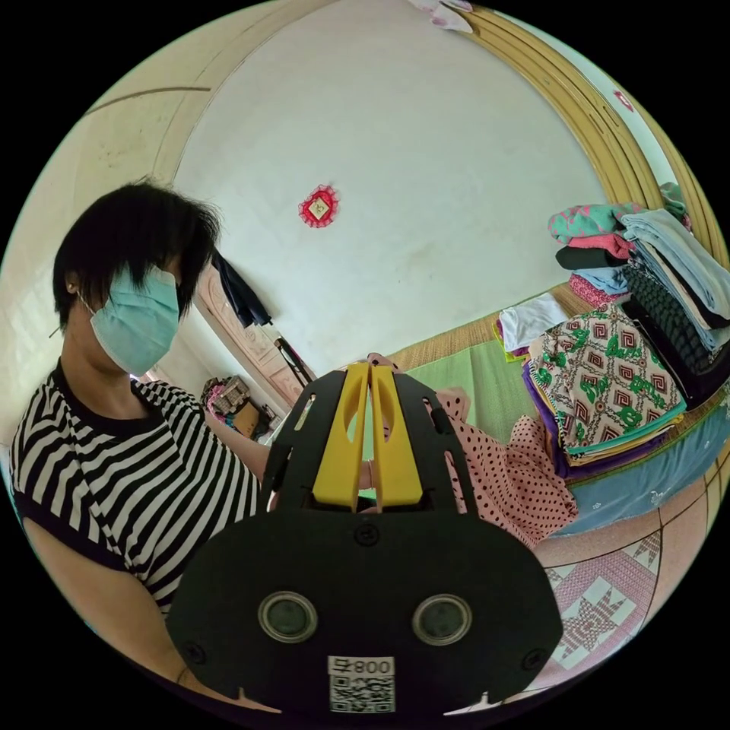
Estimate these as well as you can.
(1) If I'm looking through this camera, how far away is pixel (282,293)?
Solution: around 1.78 m
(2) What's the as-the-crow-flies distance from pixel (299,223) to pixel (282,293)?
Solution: around 0.66 m
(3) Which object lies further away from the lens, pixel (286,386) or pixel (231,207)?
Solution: pixel (286,386)
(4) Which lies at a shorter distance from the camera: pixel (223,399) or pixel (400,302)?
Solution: pixel (400,302)
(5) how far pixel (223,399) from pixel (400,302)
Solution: around 3.18 m
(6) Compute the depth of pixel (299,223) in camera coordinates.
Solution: around 1.32 m
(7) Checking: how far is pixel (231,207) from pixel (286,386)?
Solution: around 2.30 m
